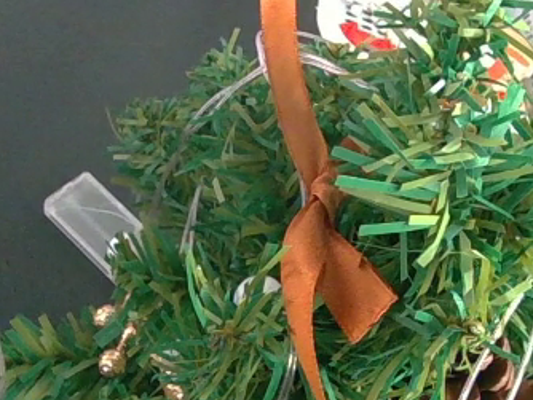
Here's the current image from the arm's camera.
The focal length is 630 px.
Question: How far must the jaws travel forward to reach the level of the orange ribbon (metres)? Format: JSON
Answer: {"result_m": 0.04}

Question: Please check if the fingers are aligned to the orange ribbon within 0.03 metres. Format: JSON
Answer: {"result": true}

